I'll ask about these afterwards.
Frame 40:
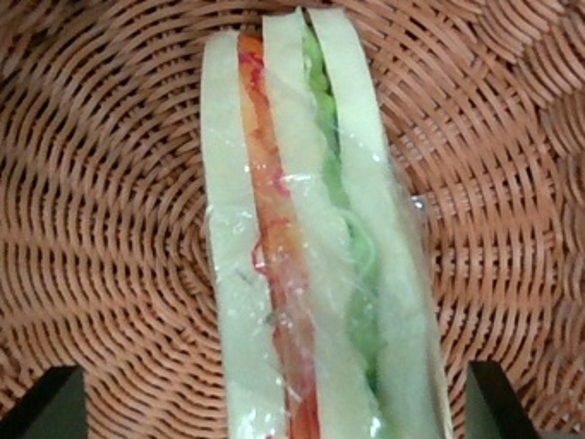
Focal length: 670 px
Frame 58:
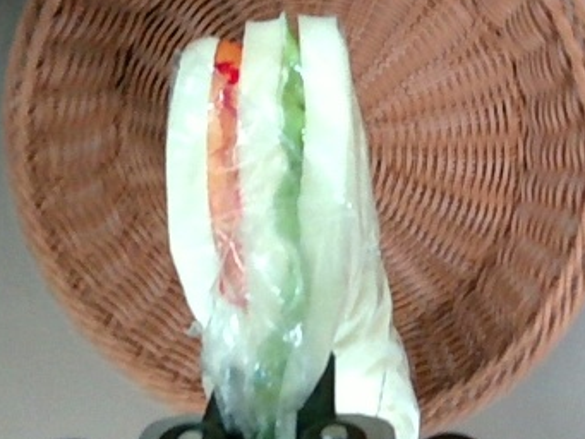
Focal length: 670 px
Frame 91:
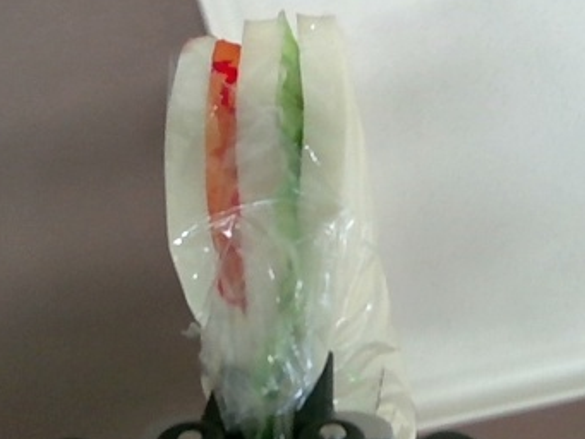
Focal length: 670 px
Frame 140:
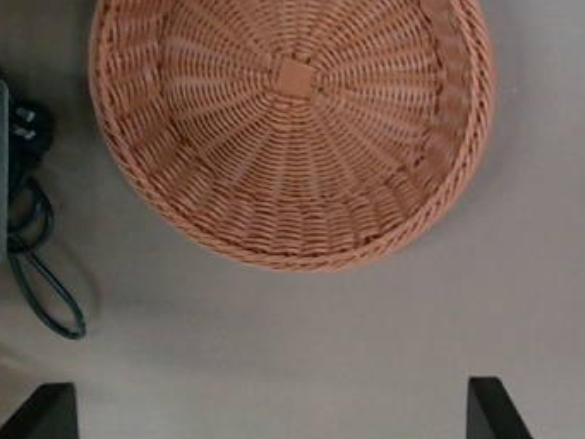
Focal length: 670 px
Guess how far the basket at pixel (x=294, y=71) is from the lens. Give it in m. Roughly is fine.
About 0.51 meters.
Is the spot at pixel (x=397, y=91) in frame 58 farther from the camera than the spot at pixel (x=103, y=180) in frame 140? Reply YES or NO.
NO.
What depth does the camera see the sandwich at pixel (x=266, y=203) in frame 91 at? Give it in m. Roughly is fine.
About 0.14 meters.
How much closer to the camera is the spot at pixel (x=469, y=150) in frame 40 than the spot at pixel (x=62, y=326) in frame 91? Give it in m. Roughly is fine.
0.11 meters.
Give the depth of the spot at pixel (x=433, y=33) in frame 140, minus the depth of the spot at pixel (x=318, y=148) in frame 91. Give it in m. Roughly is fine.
0.33 meters.
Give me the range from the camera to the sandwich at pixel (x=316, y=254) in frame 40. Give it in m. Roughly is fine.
About 0.16 meters.
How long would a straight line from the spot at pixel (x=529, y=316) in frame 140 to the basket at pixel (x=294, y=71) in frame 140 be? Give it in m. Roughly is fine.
About 0.30 meters.
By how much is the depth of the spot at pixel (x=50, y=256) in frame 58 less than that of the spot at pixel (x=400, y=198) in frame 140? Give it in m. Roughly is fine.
0.16 meters.
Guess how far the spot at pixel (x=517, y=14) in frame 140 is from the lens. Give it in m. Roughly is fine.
About 0.47 meters.
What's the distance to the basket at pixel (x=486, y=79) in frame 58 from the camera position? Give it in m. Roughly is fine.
About 0.31 meters.
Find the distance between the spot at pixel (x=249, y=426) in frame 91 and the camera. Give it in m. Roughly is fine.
About 0.13 meters.
